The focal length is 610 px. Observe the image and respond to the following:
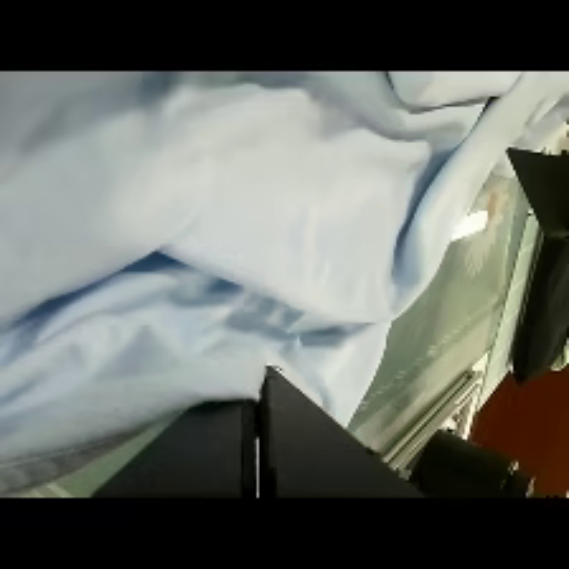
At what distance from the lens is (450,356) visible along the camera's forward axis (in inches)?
24.05

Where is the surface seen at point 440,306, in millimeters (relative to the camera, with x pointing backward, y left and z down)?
(-531, -153, 10)

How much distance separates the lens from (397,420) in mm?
519

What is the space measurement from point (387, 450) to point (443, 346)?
0.393ft

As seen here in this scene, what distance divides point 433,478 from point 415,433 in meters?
0.042

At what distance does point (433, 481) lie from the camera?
544 millimetres

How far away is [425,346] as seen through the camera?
1.733 ft

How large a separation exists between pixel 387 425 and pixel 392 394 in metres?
0.029

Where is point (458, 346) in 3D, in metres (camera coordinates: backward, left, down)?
(-0.626, -0.198, 0.054)

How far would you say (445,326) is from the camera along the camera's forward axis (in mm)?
566

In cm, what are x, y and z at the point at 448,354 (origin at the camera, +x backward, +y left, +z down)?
(-60.1, -18.0, 5.9)

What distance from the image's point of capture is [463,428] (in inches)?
28.27

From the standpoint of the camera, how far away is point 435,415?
1.976ft

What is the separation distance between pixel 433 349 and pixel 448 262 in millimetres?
85

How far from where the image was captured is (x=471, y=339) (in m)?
0.667

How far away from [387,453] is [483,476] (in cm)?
8.8

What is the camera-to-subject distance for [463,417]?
71.4 centimetres
